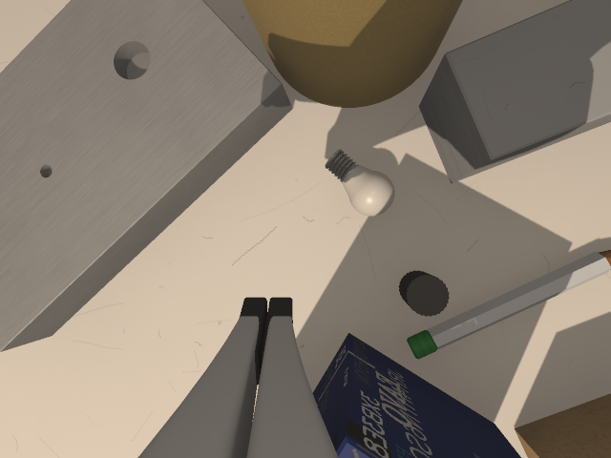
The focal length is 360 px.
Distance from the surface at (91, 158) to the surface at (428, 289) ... 164 millimeters
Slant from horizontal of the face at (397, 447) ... 90 degrees
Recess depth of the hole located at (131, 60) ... 10 millimeters
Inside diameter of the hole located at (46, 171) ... 6 millimeters
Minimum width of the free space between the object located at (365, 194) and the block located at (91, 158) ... 36 millimeters
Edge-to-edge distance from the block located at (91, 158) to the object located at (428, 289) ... 102 millimeters
